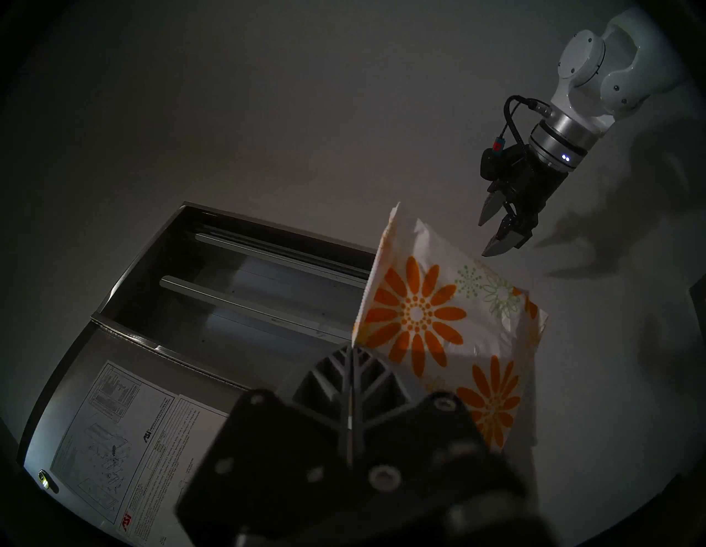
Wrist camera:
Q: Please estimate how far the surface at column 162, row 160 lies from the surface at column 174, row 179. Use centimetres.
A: 13.4 centimetres
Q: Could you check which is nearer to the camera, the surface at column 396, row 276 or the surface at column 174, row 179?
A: the surface at column 396, row 276
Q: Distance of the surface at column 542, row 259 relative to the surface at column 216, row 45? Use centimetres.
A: 94.5 centimetres
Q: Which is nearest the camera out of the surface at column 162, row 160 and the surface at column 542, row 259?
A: the surface at column 542, row 259
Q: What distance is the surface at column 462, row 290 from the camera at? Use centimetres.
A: 13.5 centimetres
